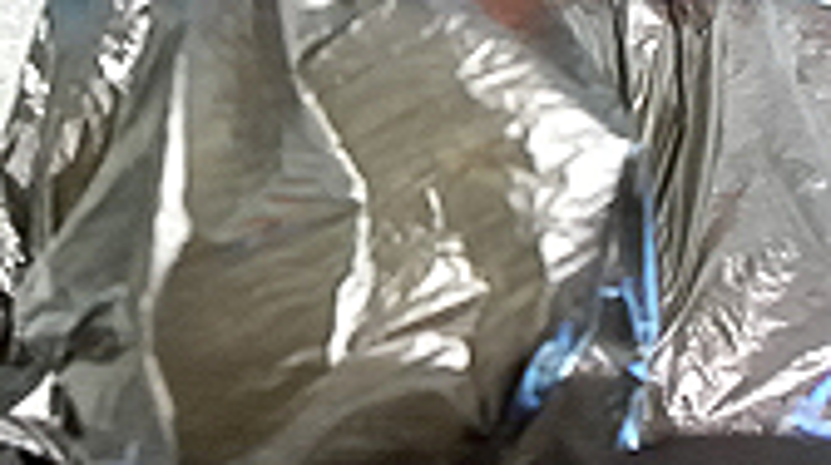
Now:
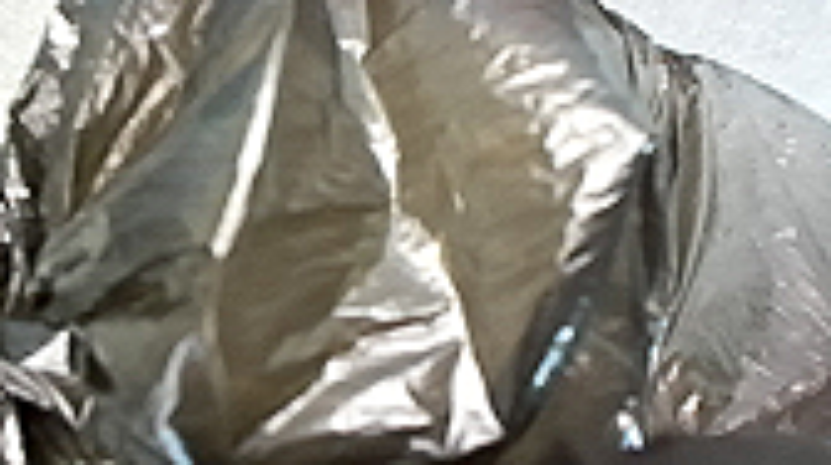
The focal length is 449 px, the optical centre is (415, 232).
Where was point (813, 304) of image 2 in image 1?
out of view
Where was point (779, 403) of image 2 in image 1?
out of view
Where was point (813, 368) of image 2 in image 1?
out of view
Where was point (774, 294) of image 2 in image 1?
out of view
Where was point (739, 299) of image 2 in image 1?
out of view
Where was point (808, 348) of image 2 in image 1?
out of view
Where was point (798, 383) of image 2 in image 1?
out of view
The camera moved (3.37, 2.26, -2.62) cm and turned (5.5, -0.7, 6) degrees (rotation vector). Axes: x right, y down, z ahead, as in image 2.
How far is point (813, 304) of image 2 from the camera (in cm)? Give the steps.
In image 1: out of view, so can't triangulate
Depth by eye: about 12.7 cm
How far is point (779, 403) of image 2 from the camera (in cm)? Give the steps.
In image 1: out of view, so can't triangulate
Depth by eye: about 12.0 cm
